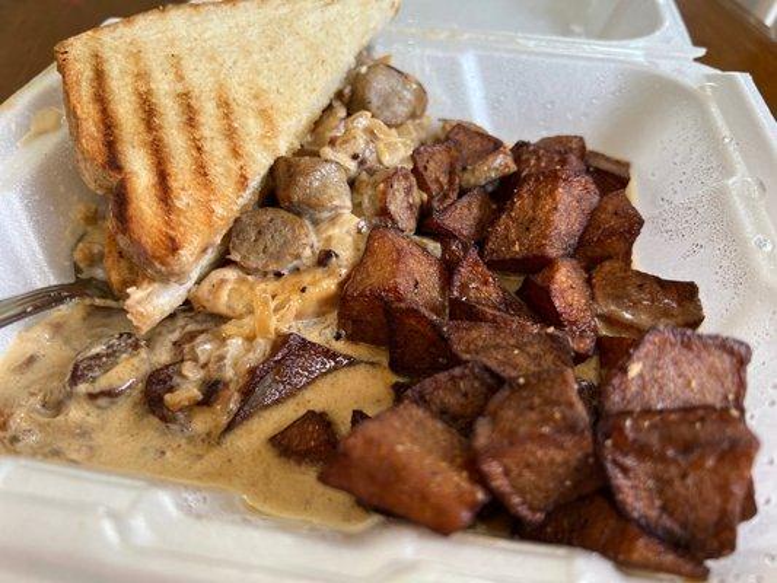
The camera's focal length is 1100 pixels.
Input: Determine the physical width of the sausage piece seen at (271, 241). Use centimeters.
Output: The sausage piece seen at (271, 241) is roughly 2.2 cm across.
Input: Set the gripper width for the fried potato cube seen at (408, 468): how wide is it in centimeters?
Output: For the fried potato cube seen at (408, 468), the width is 2.2 cm.
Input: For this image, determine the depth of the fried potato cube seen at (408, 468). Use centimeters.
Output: The fried potato cube seen at (408, 468) appears at a camera distance of 23.3 cm.
